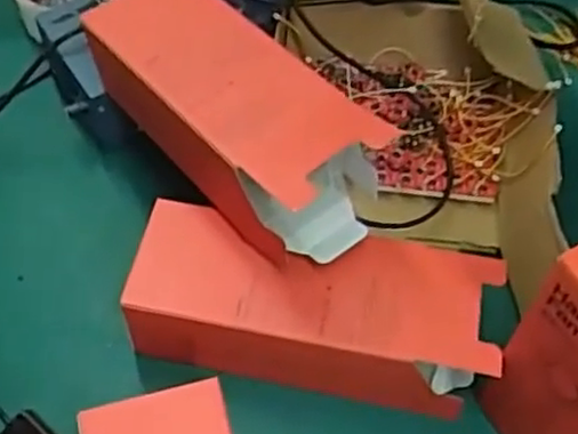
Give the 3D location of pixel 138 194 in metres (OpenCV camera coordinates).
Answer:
(-0.123, -0.018, 0.643)

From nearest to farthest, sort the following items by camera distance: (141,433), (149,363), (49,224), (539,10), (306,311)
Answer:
(141,433) < (306,311) < (149,363) < (49,224) < (539,10)

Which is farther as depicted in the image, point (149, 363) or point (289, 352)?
point (149, 363)

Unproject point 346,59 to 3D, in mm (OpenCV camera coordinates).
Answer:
(48, -131, 659)

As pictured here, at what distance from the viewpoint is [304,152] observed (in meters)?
0.446

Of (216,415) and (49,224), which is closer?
(216,415)

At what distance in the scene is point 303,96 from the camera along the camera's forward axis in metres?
0.485

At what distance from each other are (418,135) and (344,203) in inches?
5.47

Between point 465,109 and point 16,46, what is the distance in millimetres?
402

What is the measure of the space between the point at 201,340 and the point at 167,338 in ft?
0.083

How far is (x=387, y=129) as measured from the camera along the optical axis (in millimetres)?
443

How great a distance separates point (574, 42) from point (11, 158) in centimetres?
49.8

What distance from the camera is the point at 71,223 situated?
0.626m

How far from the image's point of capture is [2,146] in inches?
25.61

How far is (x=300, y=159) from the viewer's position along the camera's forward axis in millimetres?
440

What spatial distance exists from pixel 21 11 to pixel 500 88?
1.398ft

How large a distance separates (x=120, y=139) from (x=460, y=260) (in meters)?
0.290

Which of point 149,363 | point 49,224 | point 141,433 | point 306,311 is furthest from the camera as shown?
point 49,224

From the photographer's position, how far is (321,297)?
0.504 meters

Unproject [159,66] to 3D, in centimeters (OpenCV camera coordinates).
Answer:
(-8.3, -9.6, 50.0)

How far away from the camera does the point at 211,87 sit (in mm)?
495

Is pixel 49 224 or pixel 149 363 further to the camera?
pixel 49 224

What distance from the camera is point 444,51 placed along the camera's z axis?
658 mm
